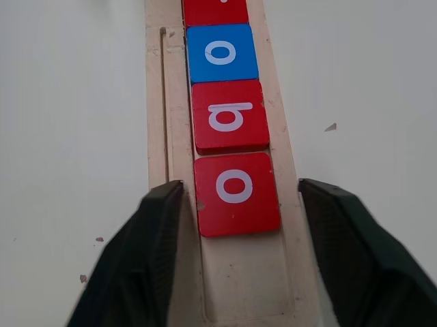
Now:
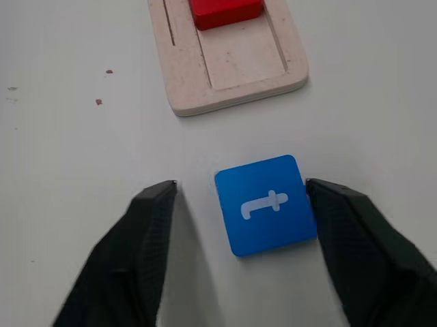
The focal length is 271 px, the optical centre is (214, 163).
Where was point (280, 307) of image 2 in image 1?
out of view
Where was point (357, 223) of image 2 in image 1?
on the gripper
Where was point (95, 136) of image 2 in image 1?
out of view
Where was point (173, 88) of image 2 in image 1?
hidden
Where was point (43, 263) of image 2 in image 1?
out of view
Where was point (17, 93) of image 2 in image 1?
out of view
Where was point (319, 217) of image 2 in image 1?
on the gripper
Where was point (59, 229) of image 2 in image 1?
out of view
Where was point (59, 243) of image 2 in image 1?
out of view
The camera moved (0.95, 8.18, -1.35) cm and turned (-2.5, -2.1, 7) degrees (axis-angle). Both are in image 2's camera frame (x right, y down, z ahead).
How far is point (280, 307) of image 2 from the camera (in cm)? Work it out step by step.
Same point in image 1: out of view, so can't triangulate
Depth ~ 9.9 cm
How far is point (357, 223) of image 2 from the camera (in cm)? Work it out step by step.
Same point in image 1: it moves with the camera, so can't triangulate
Depth ~ 6.9 cm
